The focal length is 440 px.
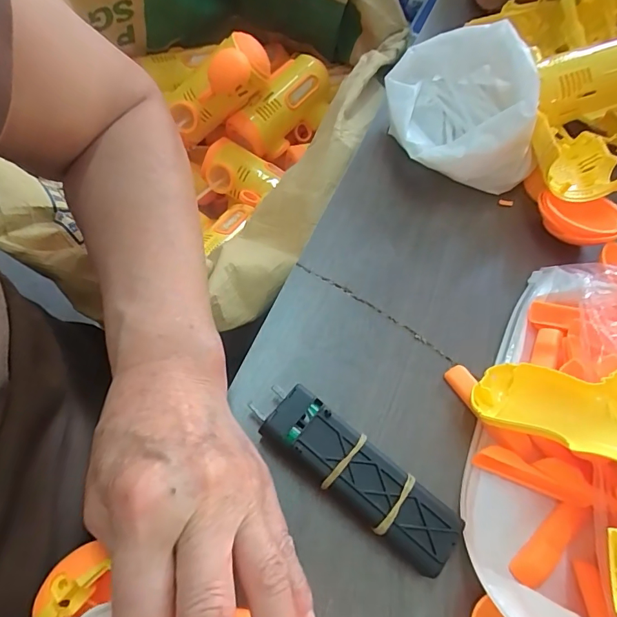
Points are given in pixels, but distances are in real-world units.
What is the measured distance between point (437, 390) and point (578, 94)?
280 millimetres

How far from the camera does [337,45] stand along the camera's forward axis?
565 mm

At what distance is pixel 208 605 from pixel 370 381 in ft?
0.508

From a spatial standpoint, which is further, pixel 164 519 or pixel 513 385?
pixel 513 385

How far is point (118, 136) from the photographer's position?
0.249m

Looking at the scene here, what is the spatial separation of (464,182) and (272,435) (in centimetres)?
24.4

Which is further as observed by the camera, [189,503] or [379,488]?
[379,488]

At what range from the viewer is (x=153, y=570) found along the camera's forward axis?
0.468ft

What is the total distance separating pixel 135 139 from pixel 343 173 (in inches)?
6.69

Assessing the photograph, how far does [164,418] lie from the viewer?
18.2cm

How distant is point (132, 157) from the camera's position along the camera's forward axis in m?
0.247

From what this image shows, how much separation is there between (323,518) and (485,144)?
0.272 metres

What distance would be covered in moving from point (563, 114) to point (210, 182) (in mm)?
349

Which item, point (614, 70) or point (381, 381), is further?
point (614, 70)

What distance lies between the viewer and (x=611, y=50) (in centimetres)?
36.0

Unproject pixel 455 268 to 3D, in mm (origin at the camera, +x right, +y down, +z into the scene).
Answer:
(105, -28, 313)

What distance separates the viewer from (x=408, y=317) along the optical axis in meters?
0.288

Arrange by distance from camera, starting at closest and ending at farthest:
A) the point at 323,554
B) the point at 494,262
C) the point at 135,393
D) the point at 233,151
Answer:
1. the point at 135,393
2. the point at 323,554
3. the point at 494,262
4. the point at 233,151

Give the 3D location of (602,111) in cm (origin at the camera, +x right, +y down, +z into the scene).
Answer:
(24.9, -16.7, 37.2)

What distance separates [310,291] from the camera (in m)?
0.294

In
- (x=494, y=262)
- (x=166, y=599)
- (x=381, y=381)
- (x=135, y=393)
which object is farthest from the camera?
(x=494, y=262)

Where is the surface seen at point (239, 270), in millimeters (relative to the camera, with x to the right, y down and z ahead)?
(-52, -28, 327)

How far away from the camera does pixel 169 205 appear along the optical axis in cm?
24.6
